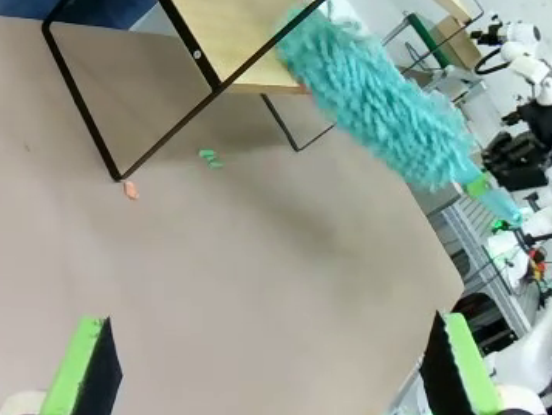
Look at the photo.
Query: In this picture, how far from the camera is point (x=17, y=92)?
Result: Maybe 52.4 centimetres.
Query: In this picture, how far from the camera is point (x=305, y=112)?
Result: Maybe 105.4 centimetres.
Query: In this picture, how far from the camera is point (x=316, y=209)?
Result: Maybe 87.3 centimetres.
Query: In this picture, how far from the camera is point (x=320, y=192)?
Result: Maybe 91.8 centimetres.
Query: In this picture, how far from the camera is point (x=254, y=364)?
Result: Maybe 57.4 centimetres.
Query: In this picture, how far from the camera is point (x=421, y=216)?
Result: Maybe 123.1 centimetres.
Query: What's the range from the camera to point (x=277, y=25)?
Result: Roughly 65.6 centimetres from the viewpoint.
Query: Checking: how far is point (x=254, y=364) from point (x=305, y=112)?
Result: They're about 59.8 centimetres apart.
